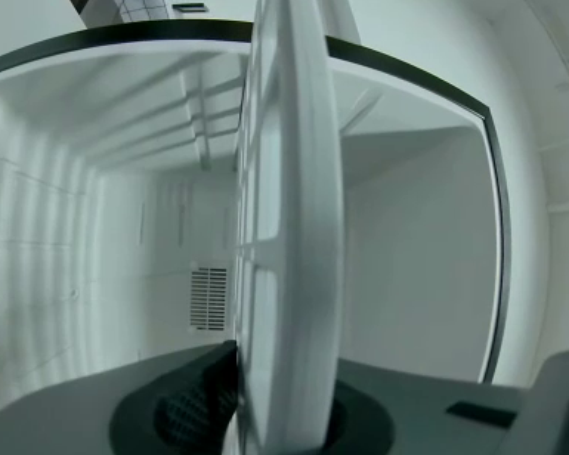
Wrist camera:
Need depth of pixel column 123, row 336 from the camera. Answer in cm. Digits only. 25.3
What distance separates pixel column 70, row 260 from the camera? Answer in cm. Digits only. 19.9
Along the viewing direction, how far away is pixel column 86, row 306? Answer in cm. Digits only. 22.6
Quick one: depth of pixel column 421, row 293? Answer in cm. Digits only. 21.9
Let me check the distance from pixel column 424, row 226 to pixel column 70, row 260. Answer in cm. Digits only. 41.5
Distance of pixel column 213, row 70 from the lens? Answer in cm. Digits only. 11.9
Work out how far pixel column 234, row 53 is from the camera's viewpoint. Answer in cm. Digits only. 10.9
